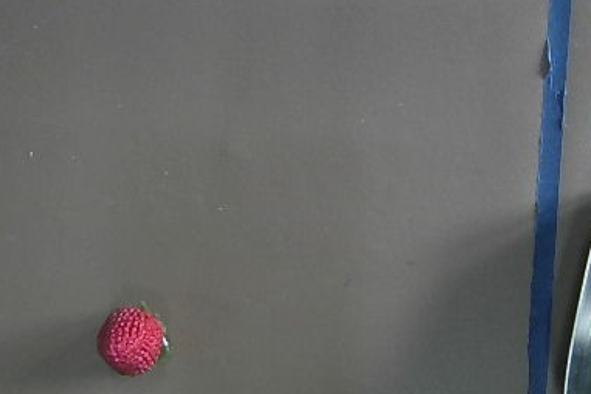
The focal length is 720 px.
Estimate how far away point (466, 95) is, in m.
0.341
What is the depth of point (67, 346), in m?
0.365
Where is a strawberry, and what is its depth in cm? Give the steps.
Position in the image: (132, 340)
Edge pixels: (108, 364), (156, 315)
Apparent size = sqrt((156 - 108)**2 + (364 - 315)**2) = 69 px
Actual size ~ 3.1 cm
Depth = focal length * actual size / apparent size = 720 * 3.1 / 69 = 32.3 cm
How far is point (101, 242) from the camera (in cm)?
36.2
